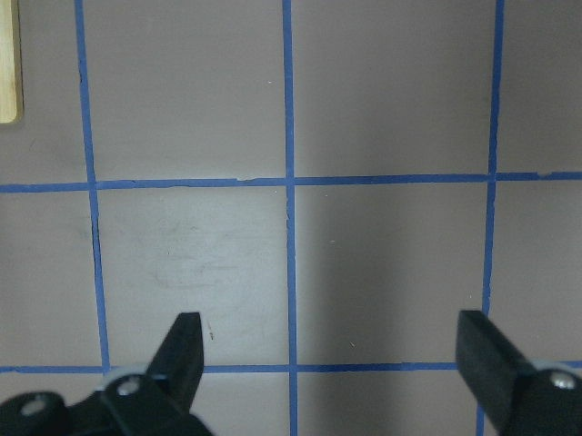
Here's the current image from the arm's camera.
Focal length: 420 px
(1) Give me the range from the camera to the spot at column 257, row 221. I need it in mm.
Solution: 507 mm
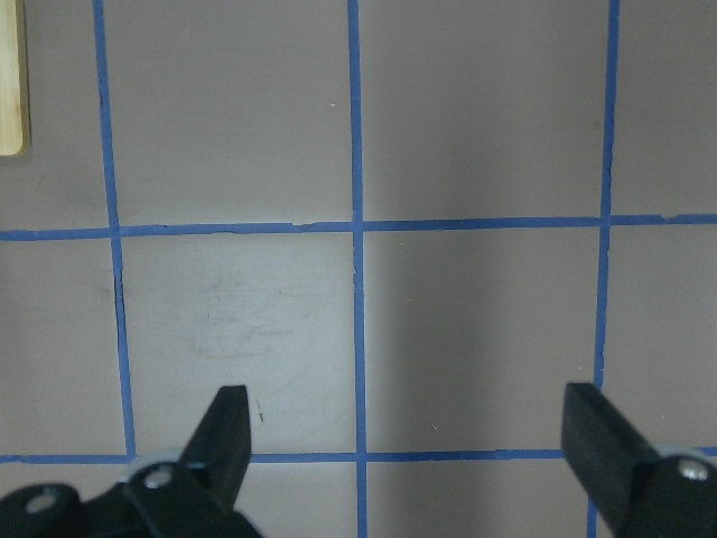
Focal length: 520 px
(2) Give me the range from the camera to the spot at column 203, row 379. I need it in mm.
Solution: 516 mm
